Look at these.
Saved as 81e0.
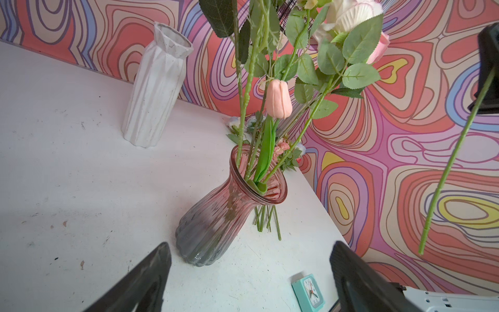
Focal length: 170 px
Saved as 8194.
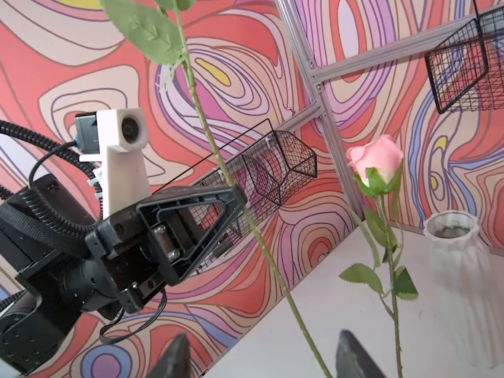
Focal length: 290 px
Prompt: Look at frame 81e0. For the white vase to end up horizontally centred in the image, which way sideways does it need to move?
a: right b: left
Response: a: right

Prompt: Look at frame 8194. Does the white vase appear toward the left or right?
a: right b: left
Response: a: right

